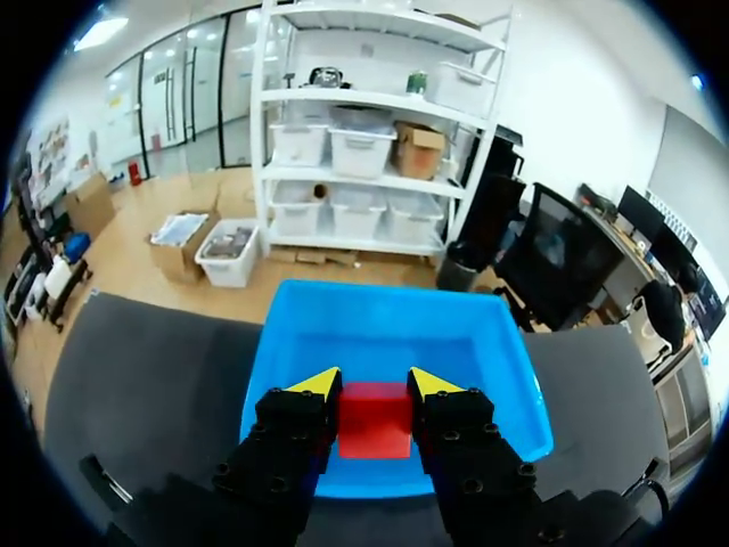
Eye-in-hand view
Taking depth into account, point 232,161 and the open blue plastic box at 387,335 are 11 feet apart.
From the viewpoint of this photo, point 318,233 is 4 feet away.
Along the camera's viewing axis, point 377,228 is 5 feet out.
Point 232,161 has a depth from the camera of 8 feet.
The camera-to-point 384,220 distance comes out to 5 feet.
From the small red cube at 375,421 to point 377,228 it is 4 feet.
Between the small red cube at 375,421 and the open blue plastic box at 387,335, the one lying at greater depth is the open blue plastic box.
